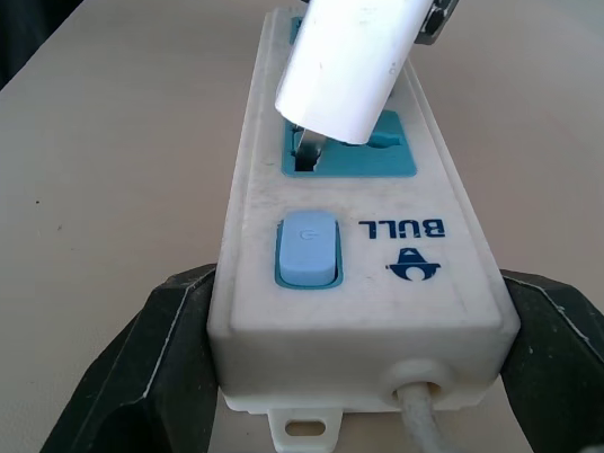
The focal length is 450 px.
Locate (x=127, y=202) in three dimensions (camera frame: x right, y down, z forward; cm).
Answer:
(-6.0, -0.8, 15.6)

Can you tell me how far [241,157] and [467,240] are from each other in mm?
56

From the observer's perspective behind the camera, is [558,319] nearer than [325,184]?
Yes

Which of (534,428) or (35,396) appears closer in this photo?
(534,428)

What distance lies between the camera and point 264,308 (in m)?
0.077

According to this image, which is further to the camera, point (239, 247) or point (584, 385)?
point (239, 247)

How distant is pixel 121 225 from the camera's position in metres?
0.148

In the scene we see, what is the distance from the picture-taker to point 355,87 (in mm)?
83

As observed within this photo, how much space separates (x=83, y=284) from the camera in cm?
13.0

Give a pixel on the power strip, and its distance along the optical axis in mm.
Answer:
[352,267], 83 mm

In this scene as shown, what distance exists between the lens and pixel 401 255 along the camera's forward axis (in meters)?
0.086

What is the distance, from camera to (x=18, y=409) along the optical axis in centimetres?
10.4

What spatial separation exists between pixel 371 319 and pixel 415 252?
0.73 inches

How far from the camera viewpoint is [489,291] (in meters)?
0.079

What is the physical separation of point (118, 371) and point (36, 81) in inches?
7.45

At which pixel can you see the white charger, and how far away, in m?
(352, 53), 0.080 m

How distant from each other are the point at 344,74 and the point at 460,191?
0.039m

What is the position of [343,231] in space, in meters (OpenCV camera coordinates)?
(0.008, 0.001, 0.090)

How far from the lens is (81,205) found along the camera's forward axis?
0.153m
